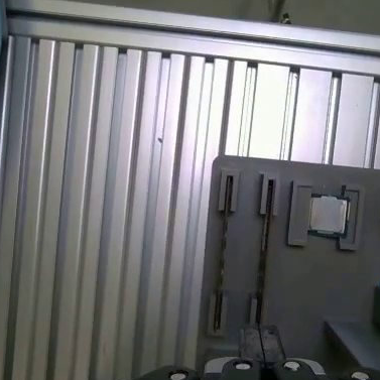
In this image, is the processor chip at (328, 213) narrower than 2 centimetres? Return JSON. -> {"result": false}
